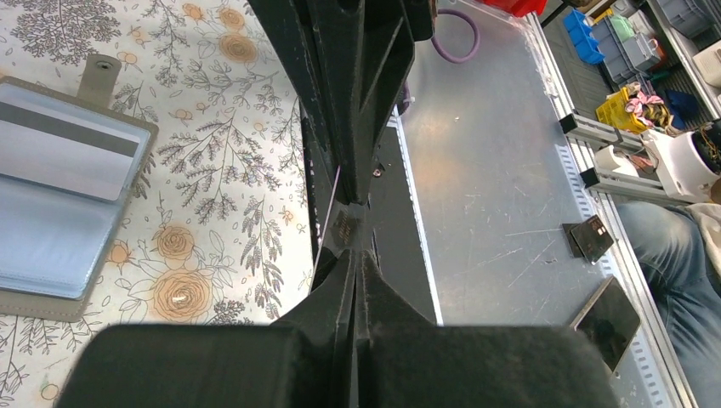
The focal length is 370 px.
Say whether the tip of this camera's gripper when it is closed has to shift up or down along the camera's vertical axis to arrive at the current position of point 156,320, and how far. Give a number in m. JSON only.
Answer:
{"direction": "down", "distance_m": 0.061}

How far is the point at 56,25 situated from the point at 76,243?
7.78 inches

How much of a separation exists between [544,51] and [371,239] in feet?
2.141

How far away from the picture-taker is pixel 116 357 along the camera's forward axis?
1.22 inches

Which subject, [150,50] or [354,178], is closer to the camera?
[354,178]

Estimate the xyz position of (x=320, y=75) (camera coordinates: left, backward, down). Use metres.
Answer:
(0.015, -0.133, -0.048)

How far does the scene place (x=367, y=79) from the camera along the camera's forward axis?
0.483 ft

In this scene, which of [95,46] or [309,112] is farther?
[95,46]

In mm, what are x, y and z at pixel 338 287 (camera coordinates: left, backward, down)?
(6, -99, 22)

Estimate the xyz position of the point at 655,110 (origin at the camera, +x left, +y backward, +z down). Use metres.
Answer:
(-2.133, -2.625, -0.704)

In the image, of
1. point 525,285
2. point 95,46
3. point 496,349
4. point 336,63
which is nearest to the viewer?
point 496,349

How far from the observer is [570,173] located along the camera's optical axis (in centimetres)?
61.9

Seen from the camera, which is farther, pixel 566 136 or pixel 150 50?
pixel 566 136

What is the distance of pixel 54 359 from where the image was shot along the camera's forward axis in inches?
1.22

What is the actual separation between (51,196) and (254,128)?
16.9 centimetres

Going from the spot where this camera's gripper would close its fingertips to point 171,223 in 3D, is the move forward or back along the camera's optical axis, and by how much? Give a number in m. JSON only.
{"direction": "forward", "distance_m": 0.139}

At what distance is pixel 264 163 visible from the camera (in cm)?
34.8

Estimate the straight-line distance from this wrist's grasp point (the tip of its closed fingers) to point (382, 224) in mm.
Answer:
234

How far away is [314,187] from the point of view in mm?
364

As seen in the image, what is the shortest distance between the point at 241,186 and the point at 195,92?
0.337 ft

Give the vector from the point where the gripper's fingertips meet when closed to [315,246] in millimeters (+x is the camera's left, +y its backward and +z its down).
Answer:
(41, -193, 18)

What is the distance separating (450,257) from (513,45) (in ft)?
1.667

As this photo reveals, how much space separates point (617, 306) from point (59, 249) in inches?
25.46

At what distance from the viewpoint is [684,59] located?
8.867 ft

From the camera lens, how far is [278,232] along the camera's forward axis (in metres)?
0.329

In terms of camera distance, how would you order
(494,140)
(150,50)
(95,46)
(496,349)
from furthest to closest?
1. (494,140)
2. (150,50)
3. (95,46)
4. (496,349)

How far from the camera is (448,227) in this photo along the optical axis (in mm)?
429
